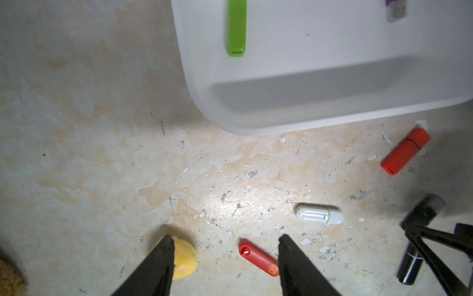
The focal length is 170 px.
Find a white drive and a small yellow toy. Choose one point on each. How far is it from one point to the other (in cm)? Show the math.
White drive: at (319, 213), depth ≈ 20.0 cm
Small yellow toy: at (184, 258), depth ≈ 19.0 cm
Offset in the image plane ≈ 16.6 cm
Depth offset = 20.0 - 19.0 = 1.0 cm
Distance = sqrt(offset in the image plane^2 + depth offset^2) = sqrt(16.6^2 + 1.0^2) = 16.6 cm
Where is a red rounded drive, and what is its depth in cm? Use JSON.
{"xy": [258, 258], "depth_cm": 21.0}
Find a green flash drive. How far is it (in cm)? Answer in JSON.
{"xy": [237, 27], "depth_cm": 16.2}
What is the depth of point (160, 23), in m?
0.174
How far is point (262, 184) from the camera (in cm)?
20.2
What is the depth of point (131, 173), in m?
0.200
